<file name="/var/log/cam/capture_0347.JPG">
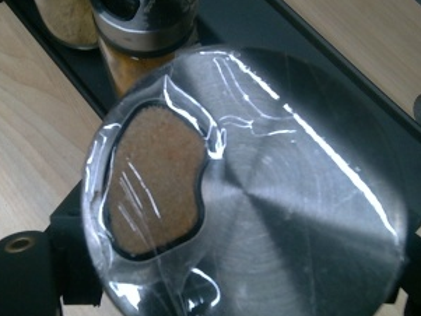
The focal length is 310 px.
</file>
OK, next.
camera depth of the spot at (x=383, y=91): 0.318 metres
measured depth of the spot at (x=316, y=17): 0.334 metres
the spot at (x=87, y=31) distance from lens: 0.248 metres
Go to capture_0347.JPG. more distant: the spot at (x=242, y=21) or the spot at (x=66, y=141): The spot at (x=242, y=21)
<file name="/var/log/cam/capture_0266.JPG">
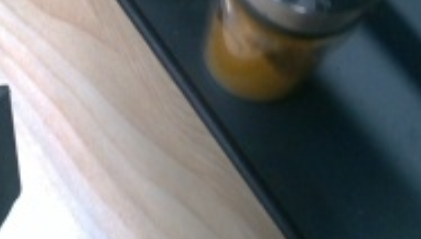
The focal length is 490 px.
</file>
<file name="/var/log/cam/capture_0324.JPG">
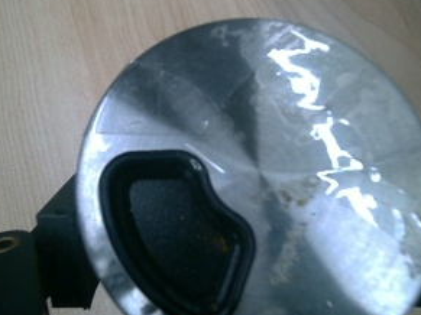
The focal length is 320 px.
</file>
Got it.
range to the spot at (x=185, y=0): 0.205 metres
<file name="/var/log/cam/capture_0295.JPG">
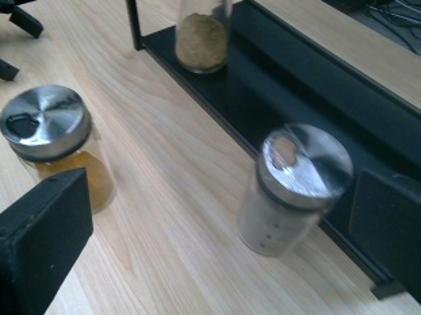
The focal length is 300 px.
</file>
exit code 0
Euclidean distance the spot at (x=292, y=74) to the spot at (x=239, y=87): 0.076 metres
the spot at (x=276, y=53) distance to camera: 0.401 metres
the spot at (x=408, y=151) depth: 0.316 metres
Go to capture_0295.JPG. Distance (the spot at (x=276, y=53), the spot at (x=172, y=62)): 0.142 metres
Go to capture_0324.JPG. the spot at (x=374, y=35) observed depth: 0.206 metres
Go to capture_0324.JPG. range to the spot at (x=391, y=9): 0.213 metres
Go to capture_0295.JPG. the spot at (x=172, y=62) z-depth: 0.371 metres
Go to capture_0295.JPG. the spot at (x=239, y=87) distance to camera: 0.353 metres
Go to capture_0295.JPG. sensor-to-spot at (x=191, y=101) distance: 0.343 metres
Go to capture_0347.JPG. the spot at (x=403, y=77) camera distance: 0.327 metres
